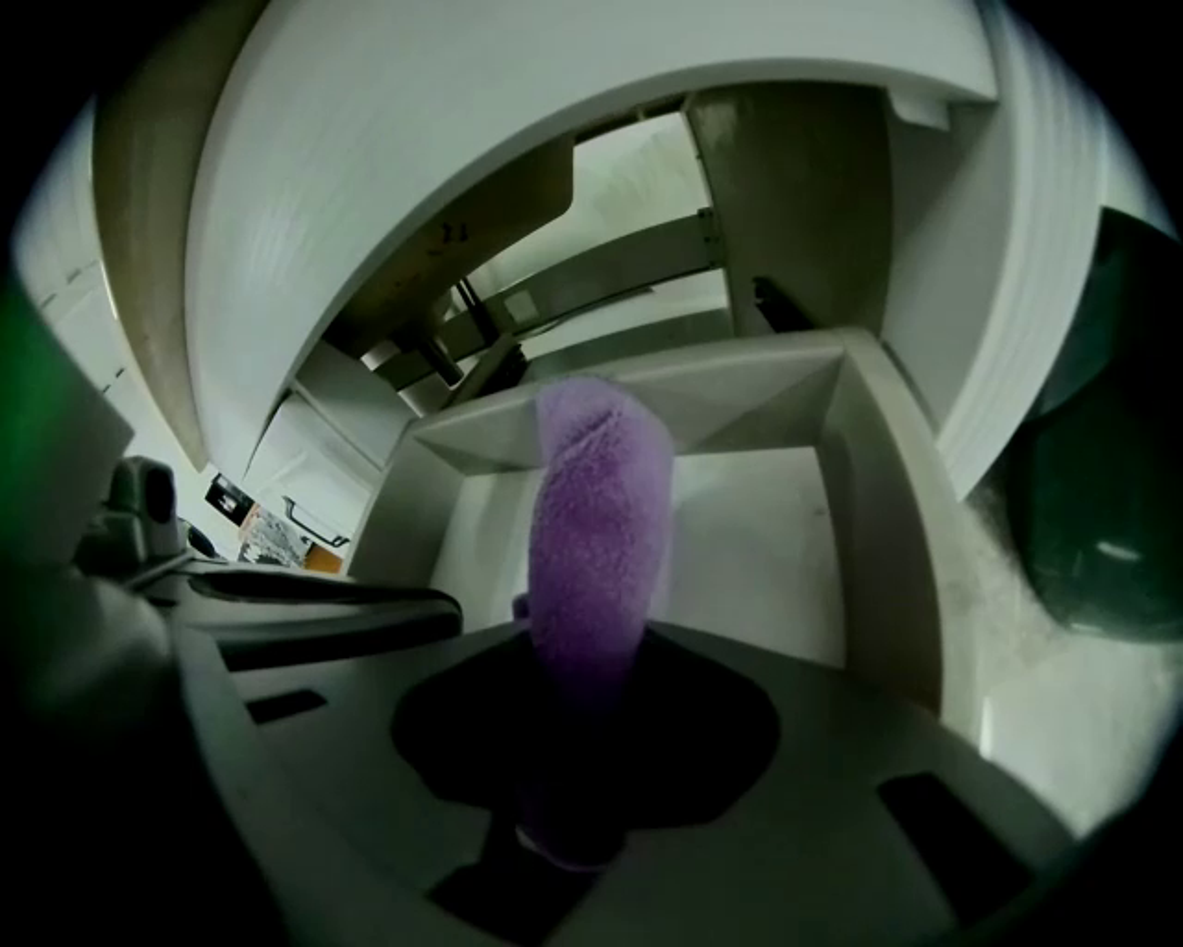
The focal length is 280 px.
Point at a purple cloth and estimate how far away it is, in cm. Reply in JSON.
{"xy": [601, 511], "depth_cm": 7.5}
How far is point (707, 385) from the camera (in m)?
0.096
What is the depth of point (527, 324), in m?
0.472
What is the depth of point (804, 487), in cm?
10.6
